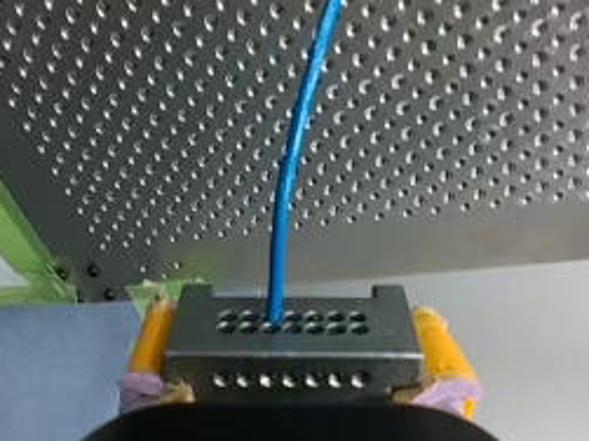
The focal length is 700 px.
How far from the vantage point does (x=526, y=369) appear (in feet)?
2.671

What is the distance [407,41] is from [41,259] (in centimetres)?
35.0

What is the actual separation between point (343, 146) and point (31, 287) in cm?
32.1

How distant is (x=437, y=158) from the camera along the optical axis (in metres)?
0.467

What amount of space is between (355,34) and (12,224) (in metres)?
0.314

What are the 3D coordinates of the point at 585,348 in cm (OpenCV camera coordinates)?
(33.3, 14.6, 81.6)

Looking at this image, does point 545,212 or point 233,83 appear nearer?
point 233,83

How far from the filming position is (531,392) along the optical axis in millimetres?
817

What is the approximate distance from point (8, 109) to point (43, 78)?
0.040 metres

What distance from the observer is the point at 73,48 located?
17.06 inches

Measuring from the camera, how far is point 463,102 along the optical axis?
435 millimetres

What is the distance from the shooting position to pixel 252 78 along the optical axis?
0.437 m

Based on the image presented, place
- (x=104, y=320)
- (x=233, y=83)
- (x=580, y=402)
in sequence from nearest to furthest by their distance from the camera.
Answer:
1. (x=233, y=83)
2. (x=104, y=320)
3. (x=580, y=402)

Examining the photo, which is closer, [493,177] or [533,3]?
[533,3]

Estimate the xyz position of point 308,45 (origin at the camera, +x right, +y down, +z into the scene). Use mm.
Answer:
(8, -103, 416)

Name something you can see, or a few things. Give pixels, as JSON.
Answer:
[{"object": "metal connector", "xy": [294, 355]}]

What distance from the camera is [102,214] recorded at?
21.04 inches

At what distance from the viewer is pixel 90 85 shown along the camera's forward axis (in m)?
0.452
